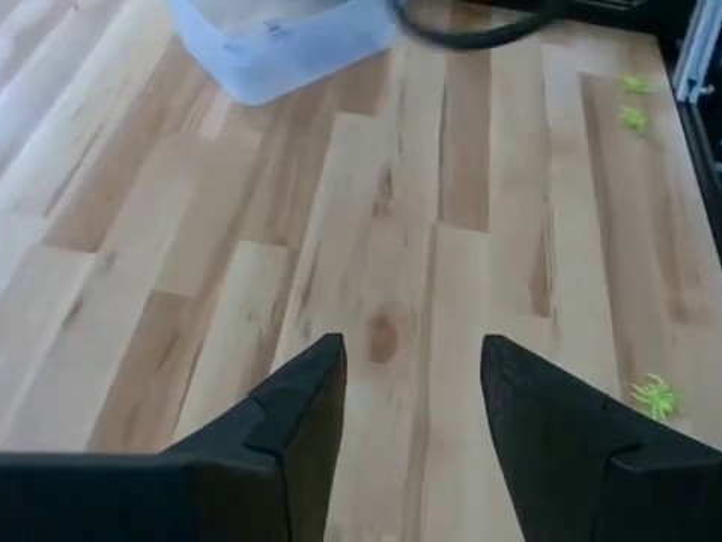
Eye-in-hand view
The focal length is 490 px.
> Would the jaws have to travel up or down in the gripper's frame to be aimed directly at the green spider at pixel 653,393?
Down
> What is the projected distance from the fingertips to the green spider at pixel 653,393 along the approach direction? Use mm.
172 mm
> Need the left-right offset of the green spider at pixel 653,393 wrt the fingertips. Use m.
Right 0.170 m
